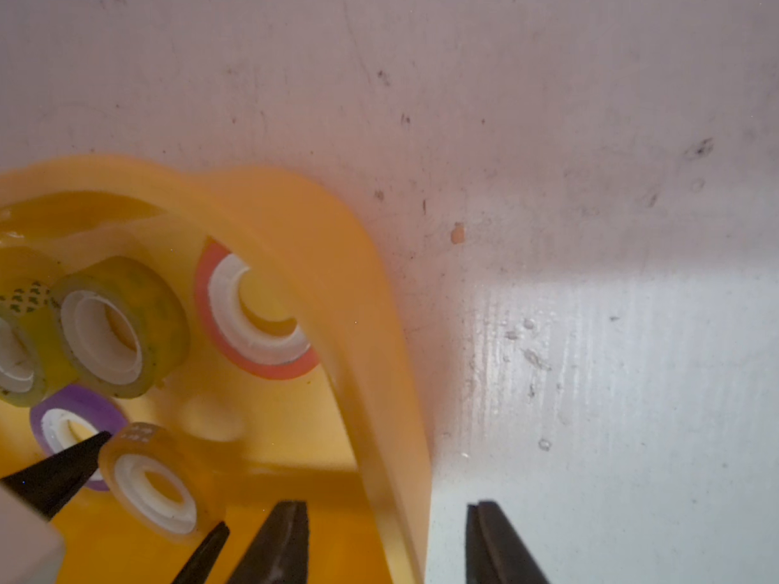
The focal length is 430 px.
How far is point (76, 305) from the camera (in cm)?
15.7
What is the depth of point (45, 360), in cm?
16.9
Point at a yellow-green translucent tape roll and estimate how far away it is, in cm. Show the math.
Position in the image: (119, 311)
Edge pixels: (66, 351), (179, 303)
Span in pixels = sqrt((179 - 66)^2 + (351 - 303)^2) = 123 px
Actual span: about 4.7 cm
Distance = focal length * actual span / span in pixels = 430 * 4.7 / 123 = 16.4 cm
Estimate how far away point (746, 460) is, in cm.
13.5
